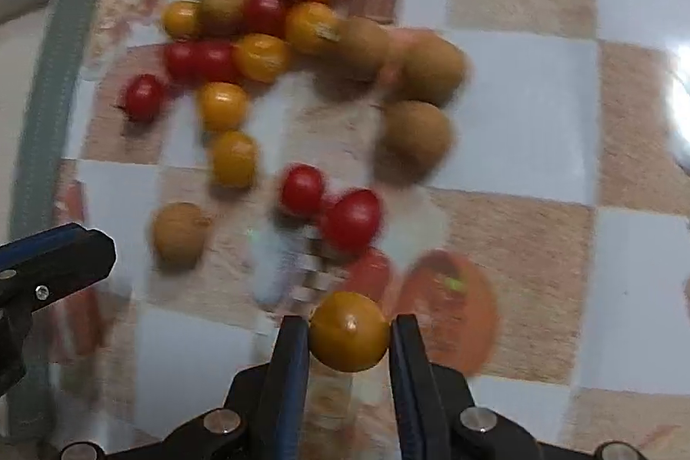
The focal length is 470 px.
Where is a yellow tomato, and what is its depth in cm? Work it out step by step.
Pixel: (348, 331)
Edge pixels: (341, 371), (357, 292)
Apparent span = √((357 - 341)² + (371 - 292)²) = 81 px
Physical span ≈ 2.1 cm
Depth = focal length × physical span / apparent span = 470 × 2.1 / 81 = 12.2 cm
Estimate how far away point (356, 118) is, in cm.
18.7
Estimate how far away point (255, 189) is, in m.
0.196
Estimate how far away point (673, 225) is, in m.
0.144
